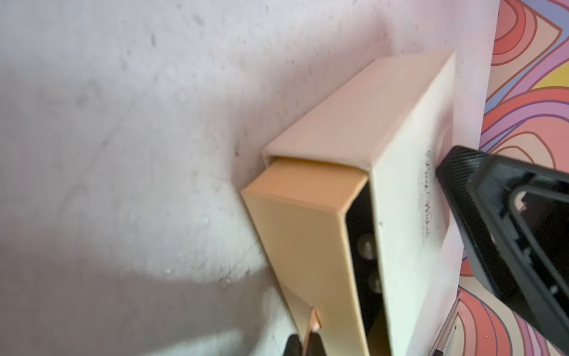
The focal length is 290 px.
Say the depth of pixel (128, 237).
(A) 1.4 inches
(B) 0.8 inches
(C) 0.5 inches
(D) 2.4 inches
(D) 2.4 inches
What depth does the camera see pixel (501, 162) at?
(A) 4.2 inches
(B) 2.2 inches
(A) 4.2 inches
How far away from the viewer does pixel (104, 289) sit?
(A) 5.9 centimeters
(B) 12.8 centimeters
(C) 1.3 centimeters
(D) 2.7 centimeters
(A) 5.9 centimeters
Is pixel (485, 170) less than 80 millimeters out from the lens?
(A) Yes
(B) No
(B) No
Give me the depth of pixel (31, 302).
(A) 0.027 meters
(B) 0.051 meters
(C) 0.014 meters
(B) 0.051 meters
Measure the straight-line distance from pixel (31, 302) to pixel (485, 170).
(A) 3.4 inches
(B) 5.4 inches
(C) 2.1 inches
(B) 5.4 inches
